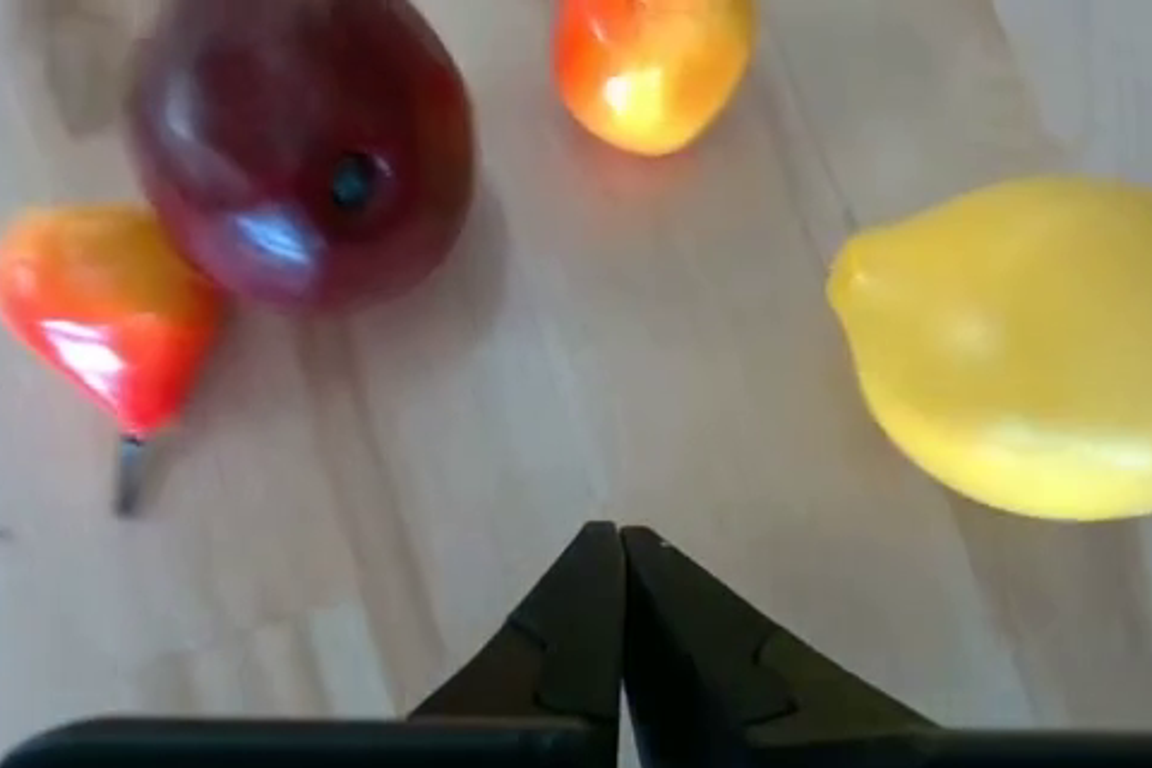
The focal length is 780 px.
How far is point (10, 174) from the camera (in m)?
0.141
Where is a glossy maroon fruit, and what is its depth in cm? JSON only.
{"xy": [303, 145], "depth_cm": 9.3}
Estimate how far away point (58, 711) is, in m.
0.127
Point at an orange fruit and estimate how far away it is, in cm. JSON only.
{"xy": [654, 66], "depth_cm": 11.0}
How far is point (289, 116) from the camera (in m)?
0.092
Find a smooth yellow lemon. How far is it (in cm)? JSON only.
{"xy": [1081, 342], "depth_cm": 8.7}
